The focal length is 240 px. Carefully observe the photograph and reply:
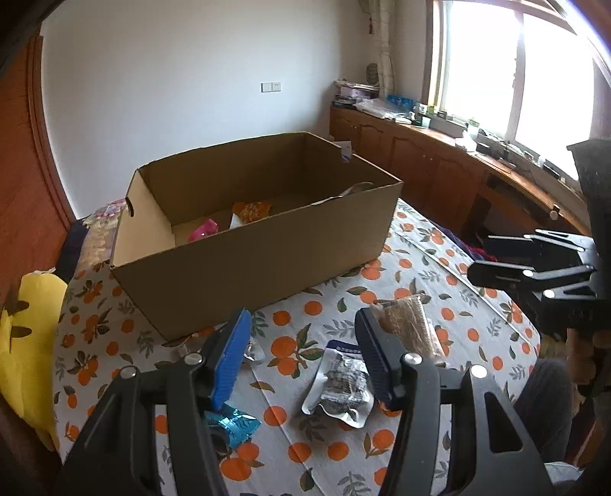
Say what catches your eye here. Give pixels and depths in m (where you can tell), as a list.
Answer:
- pink pack (204, 231)
- yellow cushion (27, 343)
- open cardboard box (267, 260): 0.210 m
- blue foil wrapper (228, 424): 0.148 m
- small foil pack (253, 350): 0.216 m
- orange pack (251, 210): 0.360 m

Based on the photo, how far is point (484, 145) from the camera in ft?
3.459

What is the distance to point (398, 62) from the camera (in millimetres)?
1378

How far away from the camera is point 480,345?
0.713 feet

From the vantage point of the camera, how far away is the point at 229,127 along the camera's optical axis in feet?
5.427

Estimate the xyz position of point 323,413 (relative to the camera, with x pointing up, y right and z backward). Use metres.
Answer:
(-0.145, 0.018, -0.176)

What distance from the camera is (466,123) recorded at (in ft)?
3.874

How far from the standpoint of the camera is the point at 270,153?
0.377 m

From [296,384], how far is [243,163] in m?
0.336

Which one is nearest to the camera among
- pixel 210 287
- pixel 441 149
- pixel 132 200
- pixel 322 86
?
pixel 210 287

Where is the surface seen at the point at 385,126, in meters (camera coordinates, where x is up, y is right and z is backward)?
(0.920, 0.594, -1.451)

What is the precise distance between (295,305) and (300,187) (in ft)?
0.874

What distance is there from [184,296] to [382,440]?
222mm

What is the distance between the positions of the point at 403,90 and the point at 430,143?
78.3 centimetres

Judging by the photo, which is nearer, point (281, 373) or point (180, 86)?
point (281, 373)

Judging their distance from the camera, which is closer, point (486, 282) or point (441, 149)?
point (486, 282)

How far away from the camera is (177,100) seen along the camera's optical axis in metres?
1.295

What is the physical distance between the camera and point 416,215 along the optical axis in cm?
41.9
